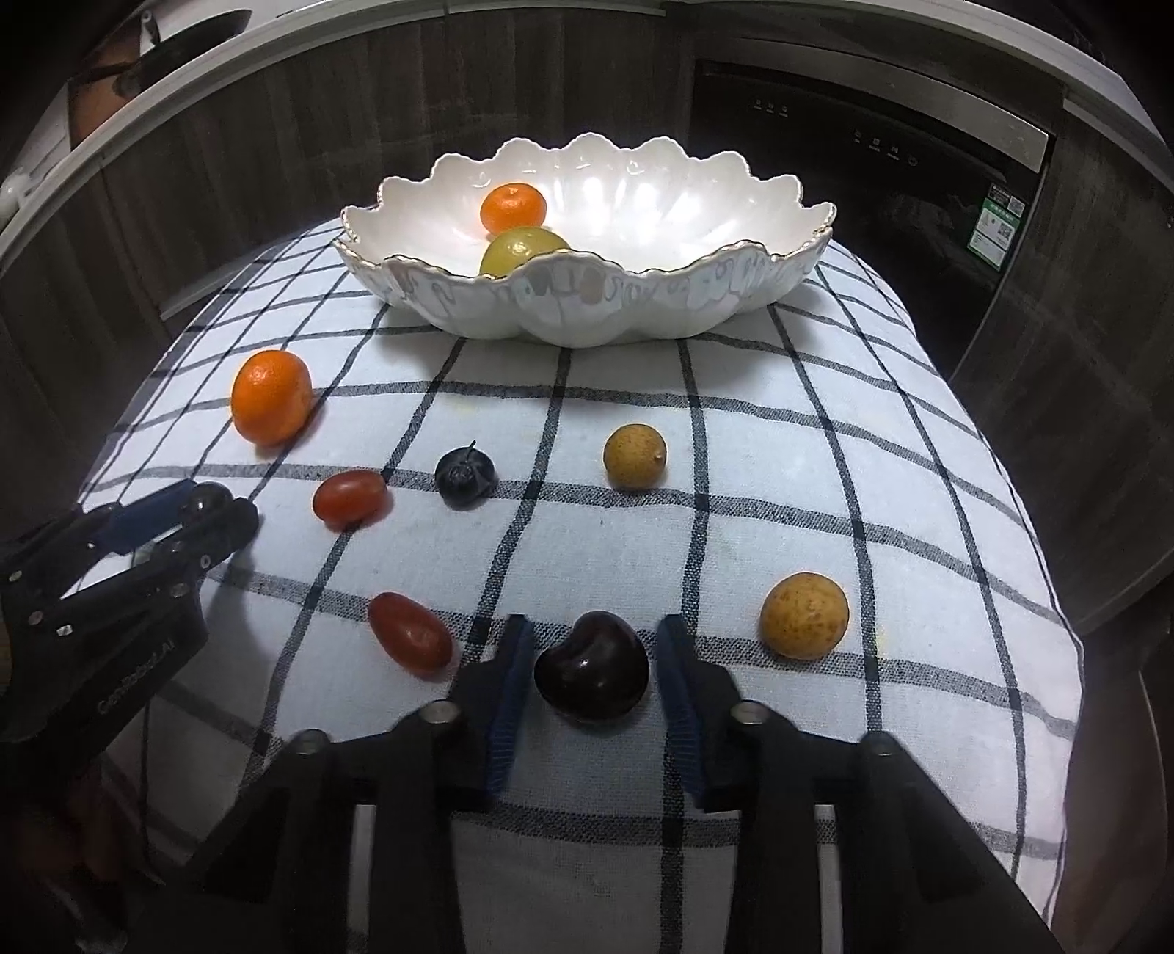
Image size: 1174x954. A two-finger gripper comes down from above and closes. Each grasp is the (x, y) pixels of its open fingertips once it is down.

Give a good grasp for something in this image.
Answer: [[410, 501], [523, 462]]

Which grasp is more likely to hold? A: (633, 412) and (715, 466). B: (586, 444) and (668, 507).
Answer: B

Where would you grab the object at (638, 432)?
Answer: [[572, 463], [693, 477]]

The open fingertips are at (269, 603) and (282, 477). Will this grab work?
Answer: No

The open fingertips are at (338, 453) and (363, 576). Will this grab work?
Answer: Yes

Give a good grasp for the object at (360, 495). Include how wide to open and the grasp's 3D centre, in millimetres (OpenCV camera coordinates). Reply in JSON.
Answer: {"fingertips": [[315, 583], [390, 440]], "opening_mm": 67, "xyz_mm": [-90, 0, 152]}

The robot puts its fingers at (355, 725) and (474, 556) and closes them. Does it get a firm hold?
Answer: Yes

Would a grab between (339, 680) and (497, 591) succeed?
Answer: Yes

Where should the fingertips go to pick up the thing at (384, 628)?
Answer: [[370, 685], [456, 590]]

